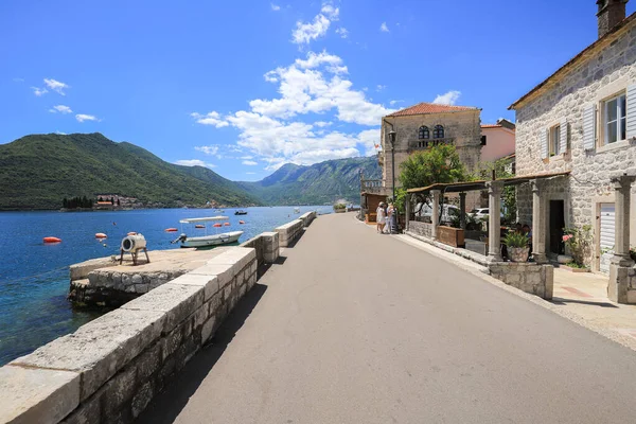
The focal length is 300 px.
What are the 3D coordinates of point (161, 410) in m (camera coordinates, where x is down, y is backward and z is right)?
(1.69, -2.55, -1.33)

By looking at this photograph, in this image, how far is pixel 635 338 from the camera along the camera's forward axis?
4.51 m

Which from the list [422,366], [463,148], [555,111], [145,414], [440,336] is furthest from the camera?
[463,148]

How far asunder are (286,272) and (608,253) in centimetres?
999

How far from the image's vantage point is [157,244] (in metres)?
34.3

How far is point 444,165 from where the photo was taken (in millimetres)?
18344

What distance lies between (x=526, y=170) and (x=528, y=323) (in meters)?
11.8

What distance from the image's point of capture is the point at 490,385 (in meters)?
2.92

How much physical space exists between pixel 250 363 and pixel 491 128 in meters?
33.4

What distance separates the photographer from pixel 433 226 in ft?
42.1

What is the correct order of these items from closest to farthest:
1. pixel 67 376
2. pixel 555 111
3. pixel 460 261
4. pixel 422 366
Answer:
pixel 67 376, pixel 422 366, pixel 460 261, pixel 555 111

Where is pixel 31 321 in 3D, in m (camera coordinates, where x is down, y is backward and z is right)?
(3.50, -9.59, -9.15)

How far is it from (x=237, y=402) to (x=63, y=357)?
140cm

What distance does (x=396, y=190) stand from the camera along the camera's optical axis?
858 inches

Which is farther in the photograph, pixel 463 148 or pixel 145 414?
pixel 463 148

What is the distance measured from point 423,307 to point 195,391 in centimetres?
376

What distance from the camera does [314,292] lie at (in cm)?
611

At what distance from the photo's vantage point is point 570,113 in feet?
35.3

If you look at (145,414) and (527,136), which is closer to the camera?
(145,414)

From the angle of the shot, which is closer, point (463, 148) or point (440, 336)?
point (440, 336)

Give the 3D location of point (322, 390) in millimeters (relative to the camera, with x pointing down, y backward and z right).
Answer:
(1692, -2846, 45)

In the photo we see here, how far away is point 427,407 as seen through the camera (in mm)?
2605

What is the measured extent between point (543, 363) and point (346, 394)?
2.35 metres
